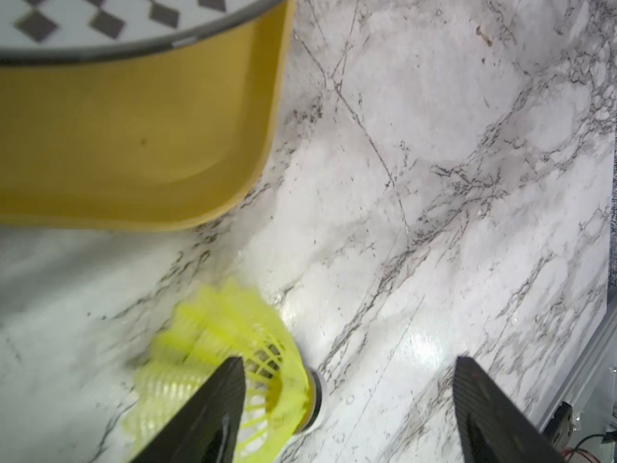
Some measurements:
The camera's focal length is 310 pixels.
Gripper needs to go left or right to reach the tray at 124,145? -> Left.
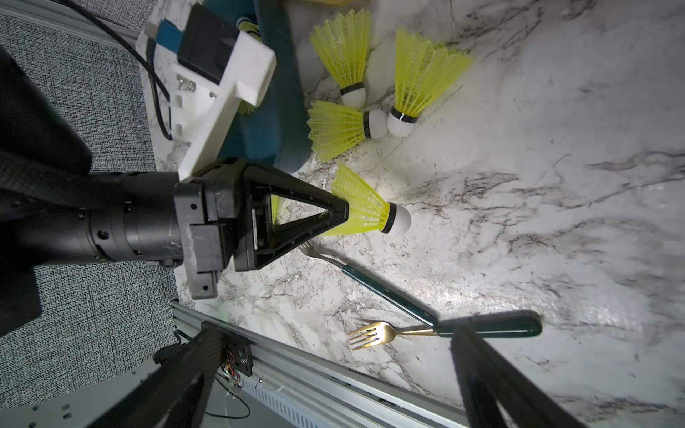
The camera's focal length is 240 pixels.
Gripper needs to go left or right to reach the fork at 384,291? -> Right.
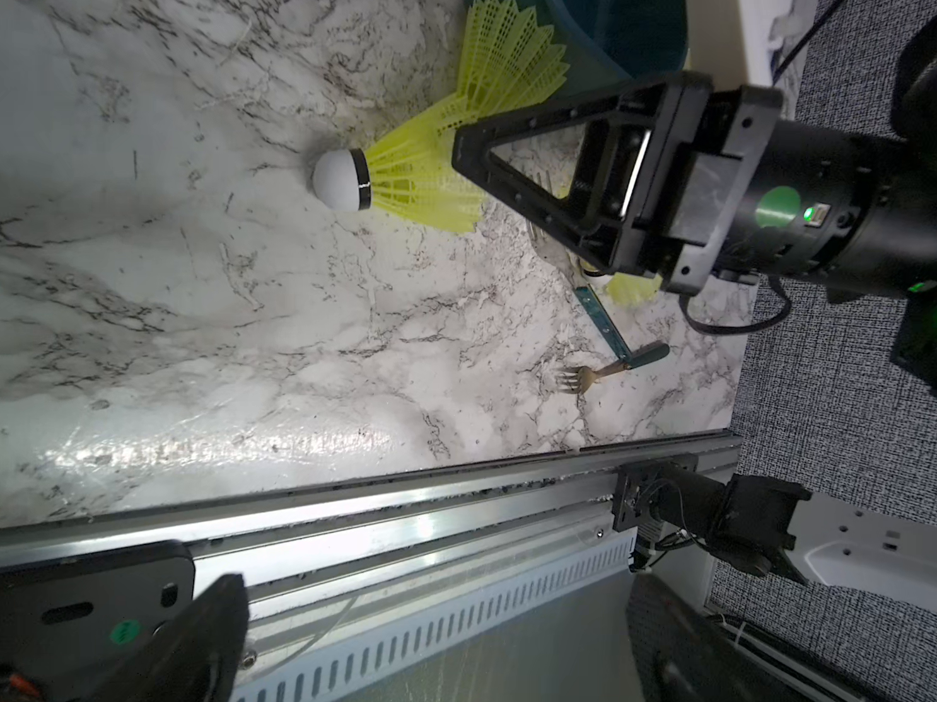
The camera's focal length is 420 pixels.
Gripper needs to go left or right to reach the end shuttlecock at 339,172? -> Left.
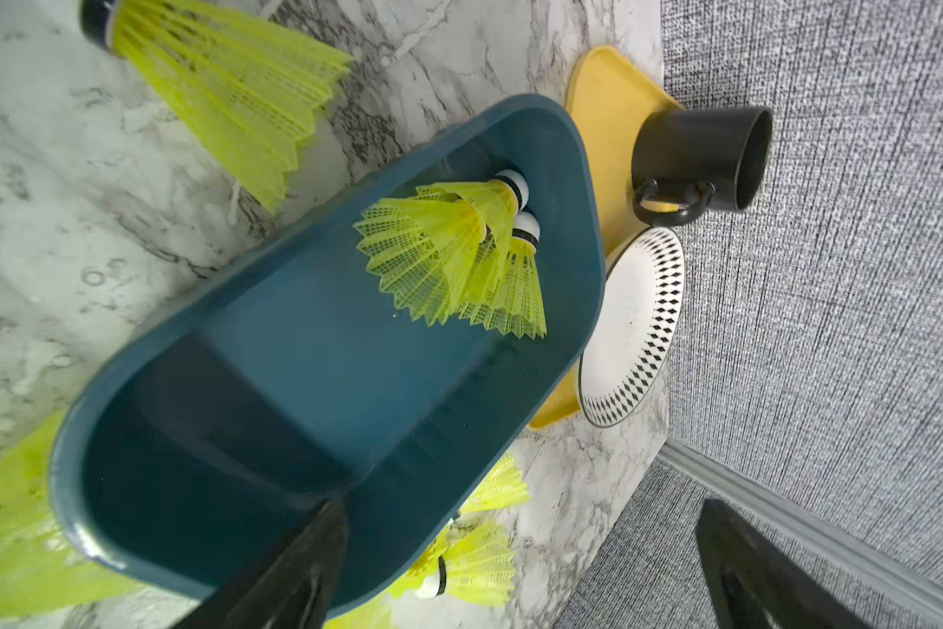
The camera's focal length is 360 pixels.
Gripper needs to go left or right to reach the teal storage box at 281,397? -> Left.
